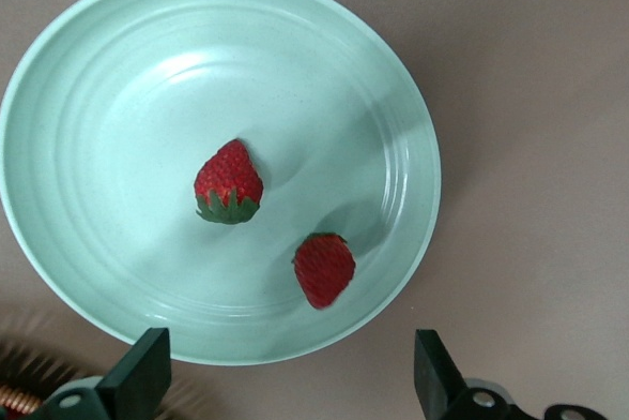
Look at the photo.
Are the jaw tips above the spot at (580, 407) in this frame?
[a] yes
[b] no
a
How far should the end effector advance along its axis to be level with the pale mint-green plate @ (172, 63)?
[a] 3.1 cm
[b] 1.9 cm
a
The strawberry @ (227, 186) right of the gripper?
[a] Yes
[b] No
b
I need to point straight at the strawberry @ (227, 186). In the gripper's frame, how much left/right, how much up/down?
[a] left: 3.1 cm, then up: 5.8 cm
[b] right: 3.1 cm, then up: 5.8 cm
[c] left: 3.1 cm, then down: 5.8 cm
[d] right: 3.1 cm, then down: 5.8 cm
a
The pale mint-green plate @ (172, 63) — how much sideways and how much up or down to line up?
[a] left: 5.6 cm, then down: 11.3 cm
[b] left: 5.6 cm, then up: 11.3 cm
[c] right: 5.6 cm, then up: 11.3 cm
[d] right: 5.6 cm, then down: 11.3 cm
b
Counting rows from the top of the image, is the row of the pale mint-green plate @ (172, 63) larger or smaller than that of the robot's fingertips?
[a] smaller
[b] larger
a
